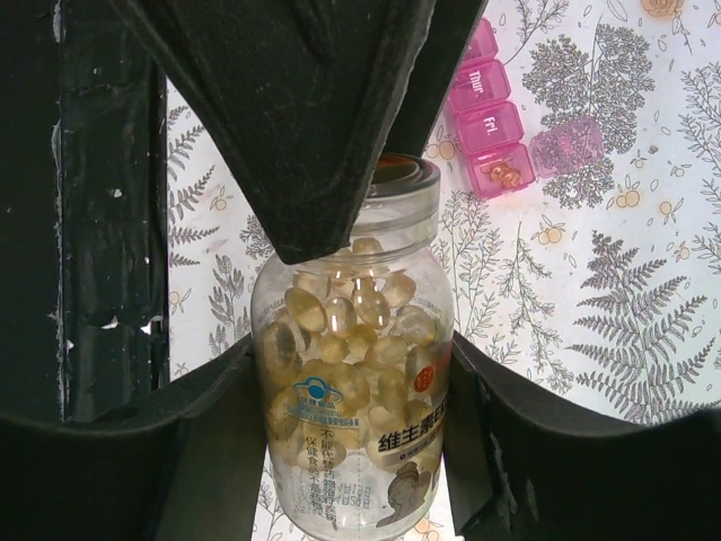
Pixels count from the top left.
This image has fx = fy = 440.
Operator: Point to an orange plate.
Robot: Not in view
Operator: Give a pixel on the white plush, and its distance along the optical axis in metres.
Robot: Not visible
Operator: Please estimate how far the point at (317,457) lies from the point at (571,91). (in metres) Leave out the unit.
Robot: 0.306
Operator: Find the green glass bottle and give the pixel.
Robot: No green glass bottle in this image
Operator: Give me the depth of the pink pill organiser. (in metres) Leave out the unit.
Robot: 0.285
